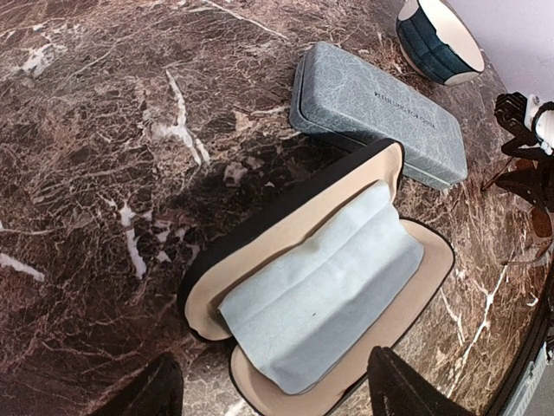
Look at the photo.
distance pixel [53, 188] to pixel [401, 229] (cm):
21.9
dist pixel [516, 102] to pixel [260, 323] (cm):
27.3
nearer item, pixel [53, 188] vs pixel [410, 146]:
pixel [53, 188]
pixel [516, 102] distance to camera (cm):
18.7
